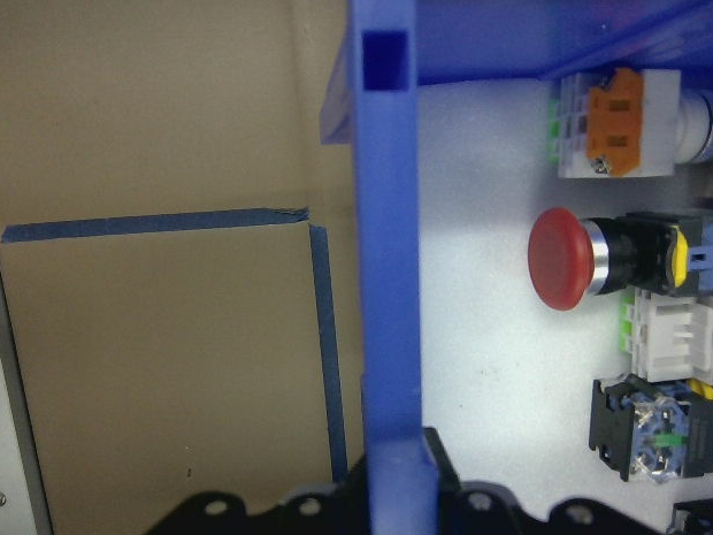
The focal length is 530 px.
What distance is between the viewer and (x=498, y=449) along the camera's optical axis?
328mm

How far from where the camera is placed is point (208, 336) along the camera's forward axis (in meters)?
0.327

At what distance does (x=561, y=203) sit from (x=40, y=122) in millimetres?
301

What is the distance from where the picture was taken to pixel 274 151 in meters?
0.310

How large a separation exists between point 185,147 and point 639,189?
10.24 inches

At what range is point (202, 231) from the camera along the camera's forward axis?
0.317 metres

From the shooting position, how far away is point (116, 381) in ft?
1.091

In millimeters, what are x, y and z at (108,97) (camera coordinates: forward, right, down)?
(306, -142, -97)

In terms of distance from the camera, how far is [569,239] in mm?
263

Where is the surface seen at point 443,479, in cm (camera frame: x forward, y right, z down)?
(12.4, 2.0, 4.9)

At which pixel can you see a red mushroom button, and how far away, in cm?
(562, 258), 26.9 cm

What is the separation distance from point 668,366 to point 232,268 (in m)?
0.252

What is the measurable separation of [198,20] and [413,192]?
0.256 m

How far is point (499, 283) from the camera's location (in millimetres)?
307

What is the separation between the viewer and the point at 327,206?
12.36 inches
